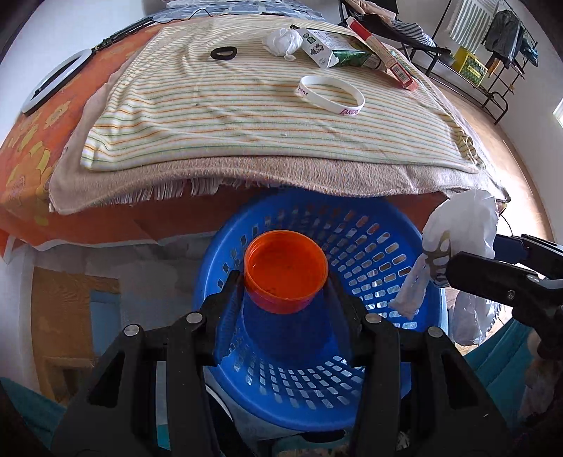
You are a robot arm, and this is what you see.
Okay, the blue perforated basket at (366,242) versus pixel (232,366): which one's closer to the camera? pixel (232,366)
Please determine how far apart the orange plastic cup at (286,269) and the blue perforated basket at (366,242) are. (in cm) Digits only. 19.9
Pick the farther one: pixel (292,219) or the orange plastic cup at (286,269). pixel (292,219)
Estimate the distance between the camera and pixel (315,274). (in cm) Digits only. 10.7
